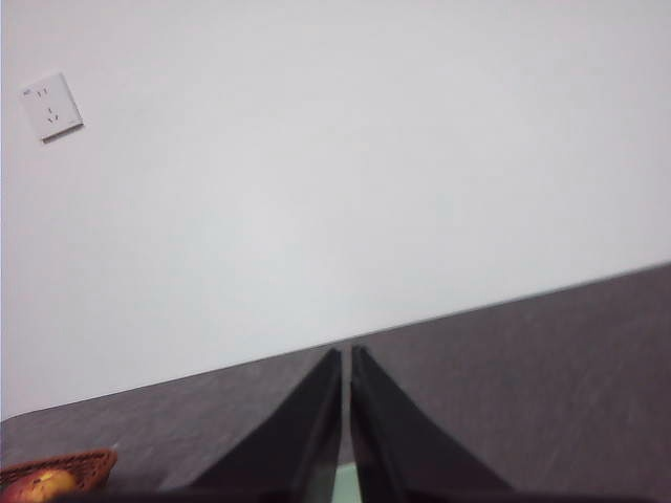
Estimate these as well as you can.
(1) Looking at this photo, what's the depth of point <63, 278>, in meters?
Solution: 0.846 m
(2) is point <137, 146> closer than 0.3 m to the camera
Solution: no
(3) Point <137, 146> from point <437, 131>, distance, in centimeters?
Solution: 47.5 cm
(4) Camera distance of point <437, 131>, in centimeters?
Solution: 69.6 cm
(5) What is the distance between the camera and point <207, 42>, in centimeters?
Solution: 71.8 cm
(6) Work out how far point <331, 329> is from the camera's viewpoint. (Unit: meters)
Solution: 0.794 m
